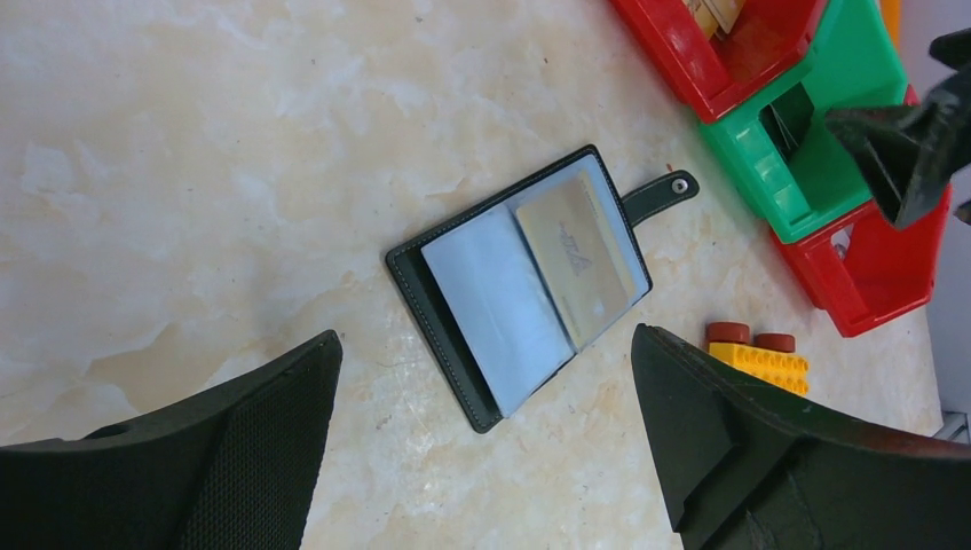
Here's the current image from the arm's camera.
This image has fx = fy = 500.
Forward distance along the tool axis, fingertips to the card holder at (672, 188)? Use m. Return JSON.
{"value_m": 0.173}
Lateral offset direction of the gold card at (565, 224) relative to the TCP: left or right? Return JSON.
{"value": "right"}
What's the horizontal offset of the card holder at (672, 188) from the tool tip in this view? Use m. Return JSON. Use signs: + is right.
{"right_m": 0.118}
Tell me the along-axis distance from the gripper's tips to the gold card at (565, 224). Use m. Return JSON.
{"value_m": 0.123}
